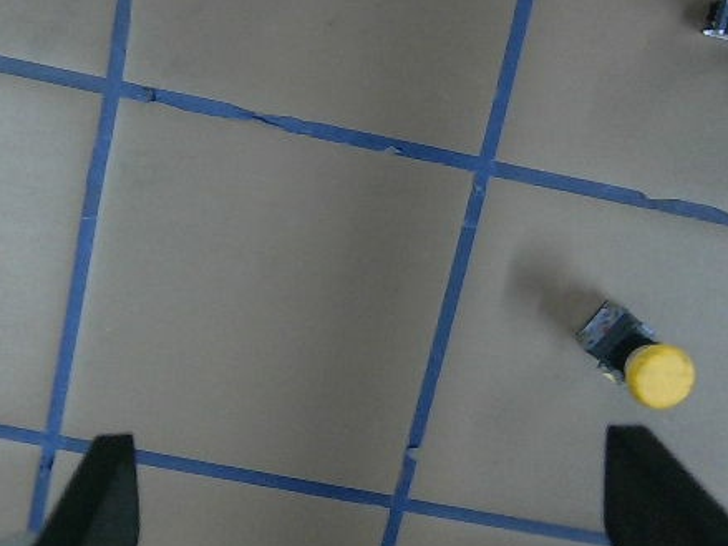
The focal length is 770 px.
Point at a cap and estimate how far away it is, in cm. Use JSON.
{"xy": [660, 369], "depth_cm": 43.3}
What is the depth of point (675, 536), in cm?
11.7
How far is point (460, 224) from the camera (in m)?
0.494
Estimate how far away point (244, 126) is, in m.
0.480
